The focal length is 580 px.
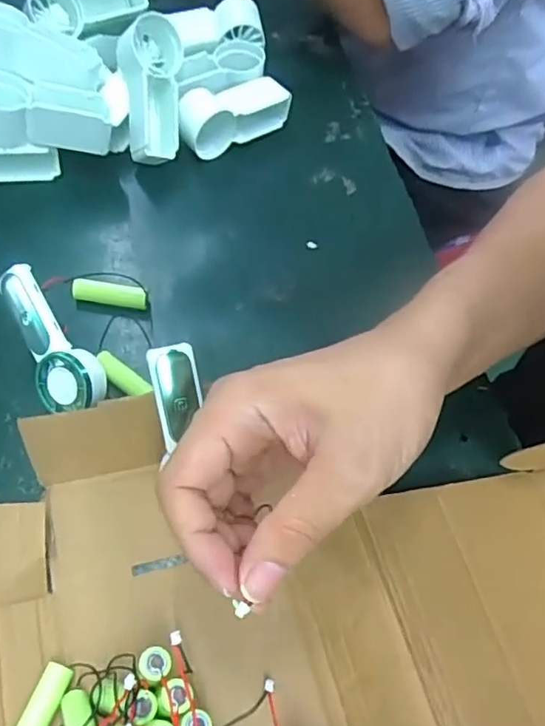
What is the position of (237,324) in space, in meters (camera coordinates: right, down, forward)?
(-0.025, -0.025, 0.400)

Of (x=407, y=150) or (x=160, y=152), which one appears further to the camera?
(x=407, y=150)

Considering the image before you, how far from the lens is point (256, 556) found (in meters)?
0.216

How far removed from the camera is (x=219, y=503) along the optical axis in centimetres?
24.4

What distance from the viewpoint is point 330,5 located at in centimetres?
60.2

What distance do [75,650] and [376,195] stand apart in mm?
381

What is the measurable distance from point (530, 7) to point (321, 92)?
0.206 metres

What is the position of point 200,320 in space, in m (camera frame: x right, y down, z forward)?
(-0.050, -0.028, 0.401)

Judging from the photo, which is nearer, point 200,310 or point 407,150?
point 200,310

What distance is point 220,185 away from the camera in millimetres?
453

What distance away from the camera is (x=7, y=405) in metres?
0.348

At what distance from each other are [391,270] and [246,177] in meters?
0.137

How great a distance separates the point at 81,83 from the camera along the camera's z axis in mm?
423

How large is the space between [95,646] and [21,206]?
0.316 metres

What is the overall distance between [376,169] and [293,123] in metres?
0.083

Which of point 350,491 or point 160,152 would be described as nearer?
point 350,491

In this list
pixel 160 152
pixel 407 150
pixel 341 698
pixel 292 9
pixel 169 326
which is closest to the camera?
pixel 341 698

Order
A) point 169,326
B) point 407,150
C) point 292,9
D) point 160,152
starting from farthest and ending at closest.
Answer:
1. point 407,150
2. point 292,9
3. point 160,152
4. point 169,326

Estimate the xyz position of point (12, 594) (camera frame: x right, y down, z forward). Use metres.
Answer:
(-0.136, 0.121, 0.286)

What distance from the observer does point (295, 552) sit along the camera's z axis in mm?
215

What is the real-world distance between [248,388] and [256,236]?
0.234 meters

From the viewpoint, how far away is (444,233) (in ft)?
2.514

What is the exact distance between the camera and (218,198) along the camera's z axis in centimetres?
44.6
